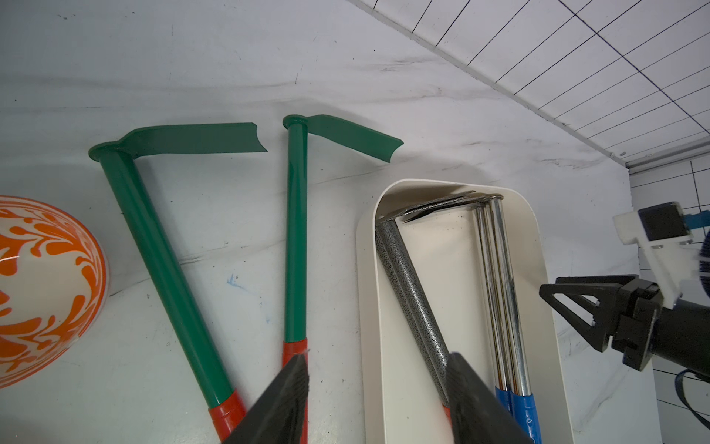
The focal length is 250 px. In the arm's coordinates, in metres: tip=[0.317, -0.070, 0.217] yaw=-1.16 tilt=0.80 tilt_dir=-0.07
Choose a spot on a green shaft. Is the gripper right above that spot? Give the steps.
Green shaft: at (117, 162)
Where the gripper would land: (291, 314)
Error right in the picture ~ -0.153 m
Error up in the picture ~ 0.123 m
Picture right, in the arm's axes = (cos(yaw), sin(yaw)) = (cos(-1.16), sin(-1.16)) = (0.399, -0.917)
Picture up, in the arm's axes = (-sin(yaw), cos(yaw)) = (0.917, 0.399)
Move = error right * picture right + error up * picture up = -0.153 * (0.399, -0.917) + 0.123 * (0.917, 0.399) = (0.052, 0.189) m
Target = tip + move = (0.317, -0.070) + (0.052, 0.189) = (0.369, 0.119) m
Distance to move = sqrt(0.052**2 + 0.189**2) = 0.196 m
Lined up (within 0.02 m)? 0.196 >= 0.02, so no
